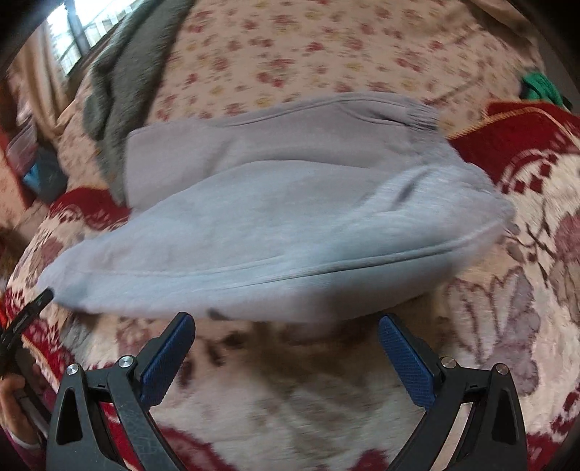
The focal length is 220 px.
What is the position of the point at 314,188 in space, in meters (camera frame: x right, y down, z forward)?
(0.029, -0.061, 0.219)

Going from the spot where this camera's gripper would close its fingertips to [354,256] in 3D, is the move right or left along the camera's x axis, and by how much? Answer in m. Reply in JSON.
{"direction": "right", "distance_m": 0.036}

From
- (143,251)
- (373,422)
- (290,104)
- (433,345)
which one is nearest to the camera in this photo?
(373,422)

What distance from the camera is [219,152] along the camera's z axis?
0.299 metres

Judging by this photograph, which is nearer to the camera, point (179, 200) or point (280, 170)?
point (280, 170)

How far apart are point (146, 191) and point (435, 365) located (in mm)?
432

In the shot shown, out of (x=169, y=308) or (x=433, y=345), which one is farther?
(x=169, y=308)

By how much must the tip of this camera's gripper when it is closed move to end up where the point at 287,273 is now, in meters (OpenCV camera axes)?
(0.000, -0.022, 0.001)

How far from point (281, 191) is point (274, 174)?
0.103 ft

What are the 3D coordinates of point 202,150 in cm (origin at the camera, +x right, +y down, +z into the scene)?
(-13.0, -15.4, 30.4)

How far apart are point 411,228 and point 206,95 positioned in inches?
16.99

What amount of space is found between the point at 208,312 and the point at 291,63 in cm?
40.6

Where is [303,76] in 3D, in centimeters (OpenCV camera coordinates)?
(3.0, -29.7, 29.8)

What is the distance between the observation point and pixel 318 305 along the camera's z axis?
121 mm

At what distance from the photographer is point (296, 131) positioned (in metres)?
0.329

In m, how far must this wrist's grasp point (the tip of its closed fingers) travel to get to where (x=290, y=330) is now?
0.034

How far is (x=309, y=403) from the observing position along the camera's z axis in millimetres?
121

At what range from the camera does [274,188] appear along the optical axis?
222 mm

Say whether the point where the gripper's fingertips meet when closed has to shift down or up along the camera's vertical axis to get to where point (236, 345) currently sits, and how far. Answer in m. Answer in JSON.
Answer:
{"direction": "down", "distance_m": 0.039}

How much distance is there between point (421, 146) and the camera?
257mm

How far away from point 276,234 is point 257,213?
35 millimetres

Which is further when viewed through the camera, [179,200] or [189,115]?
[189,115]

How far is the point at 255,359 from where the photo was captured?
0.493ft

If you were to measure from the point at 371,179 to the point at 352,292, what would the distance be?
16.6cm

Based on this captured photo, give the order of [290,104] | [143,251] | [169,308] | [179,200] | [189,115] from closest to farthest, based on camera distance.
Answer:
[169,308] → [143,251] → [179,200] → [290,104] → [189,115]

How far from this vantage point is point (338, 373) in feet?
0.425

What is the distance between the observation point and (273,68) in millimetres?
300
